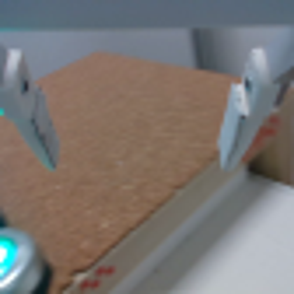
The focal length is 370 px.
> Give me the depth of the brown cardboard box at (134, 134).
Roughly 43.2 cm
